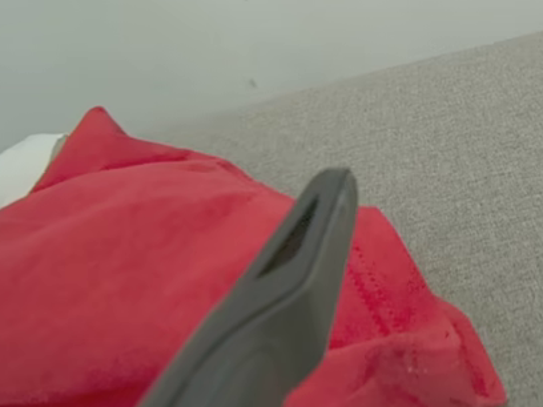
Is point [517, 15] more than 0.3 m from where the picture was taken? True or false? -> true
Is point [505, 89] more than 0.21 m from where the picture was taken? True or false? -> true
Is the garment at pixel [43, 322] more than 0.49 m from where the picture was taken? True or false? -> false
Is point [326, 237] more than 0.04 m from where the picture was taken? True or false? -> true
Is point [93, 249] more than 0.44 m from where the picture was taken? True or false? -> false
Is point [370, 1] more than 0.34 m from where the picture was taken? True or false? -> true
Relative to point [189, 383], how far back does point [112, 208] sit in m? -> around 0.148 m
